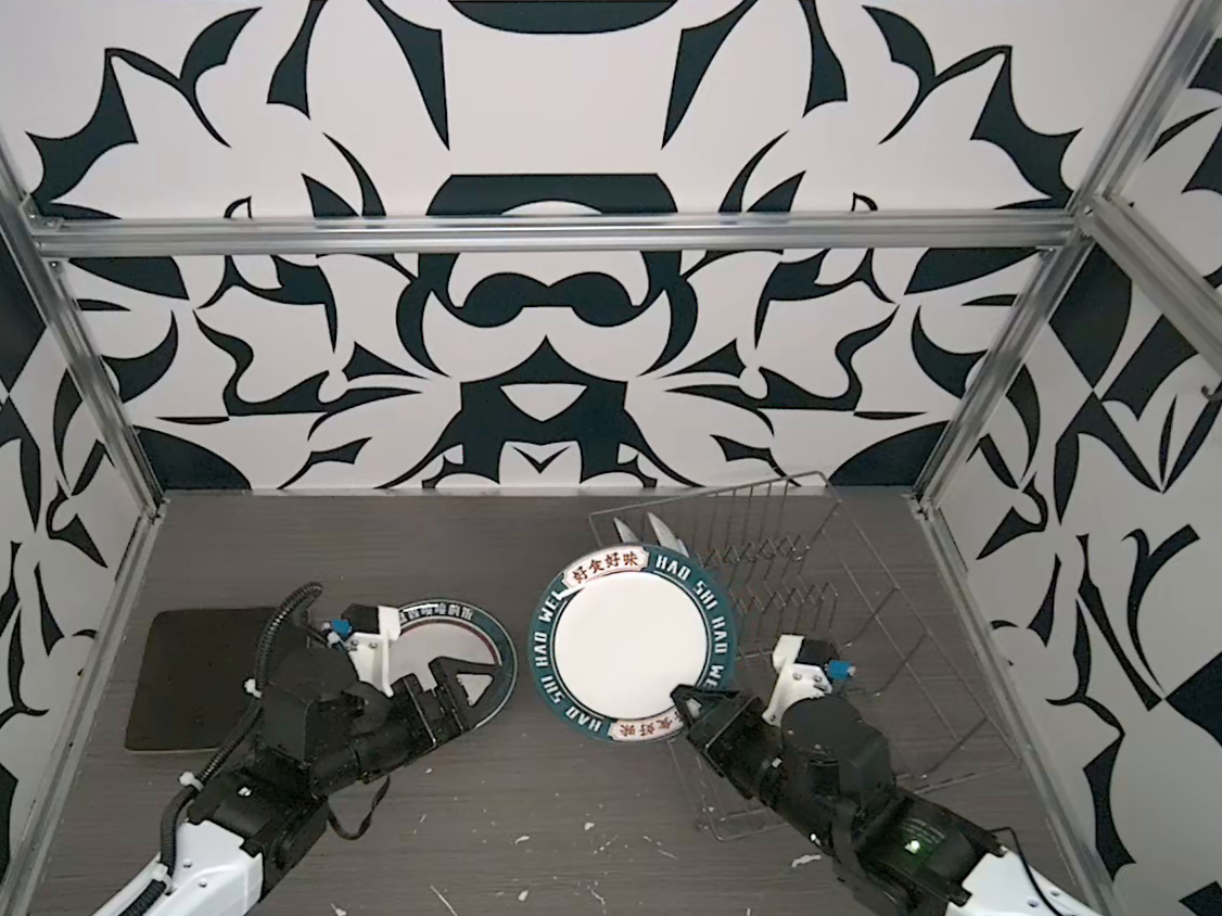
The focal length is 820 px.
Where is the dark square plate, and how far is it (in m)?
(169, 641), 1.049 m
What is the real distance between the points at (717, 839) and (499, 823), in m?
0.244
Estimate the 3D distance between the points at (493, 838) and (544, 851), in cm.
5.8
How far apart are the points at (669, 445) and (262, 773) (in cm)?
81.9
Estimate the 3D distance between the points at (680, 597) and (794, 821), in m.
0.249
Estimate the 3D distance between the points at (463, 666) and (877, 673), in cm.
57.4
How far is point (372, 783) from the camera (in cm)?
69.0
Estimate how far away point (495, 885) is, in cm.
87.3
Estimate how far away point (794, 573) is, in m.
1.103
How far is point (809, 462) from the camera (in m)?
1.260
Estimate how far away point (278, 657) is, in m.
0.598
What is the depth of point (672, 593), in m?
0.817
